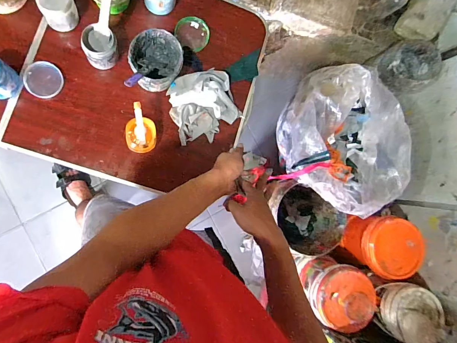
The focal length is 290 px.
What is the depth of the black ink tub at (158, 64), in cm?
74.2
